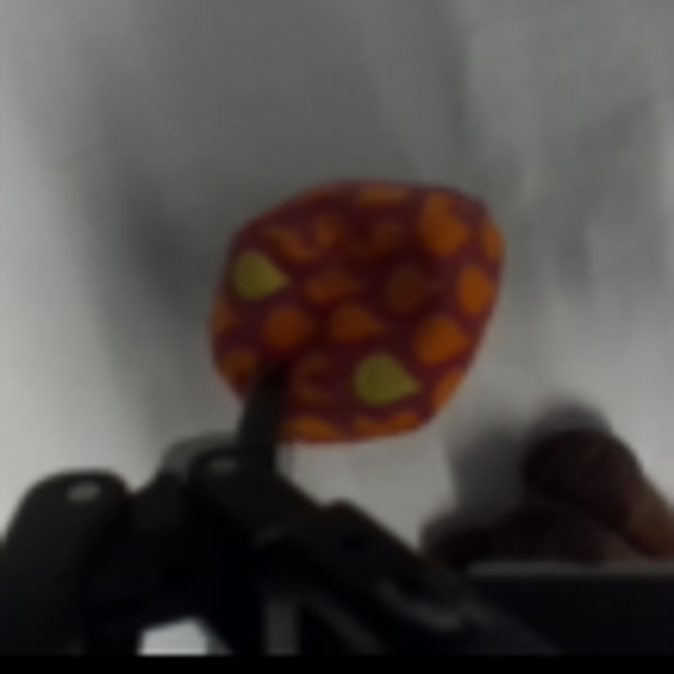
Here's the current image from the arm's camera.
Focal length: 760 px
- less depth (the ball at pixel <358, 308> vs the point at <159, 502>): point at <159, 502>
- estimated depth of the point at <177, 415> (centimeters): 21
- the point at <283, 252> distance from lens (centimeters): 16
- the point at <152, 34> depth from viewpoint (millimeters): 185
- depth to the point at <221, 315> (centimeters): 17
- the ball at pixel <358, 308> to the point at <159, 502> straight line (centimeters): 6
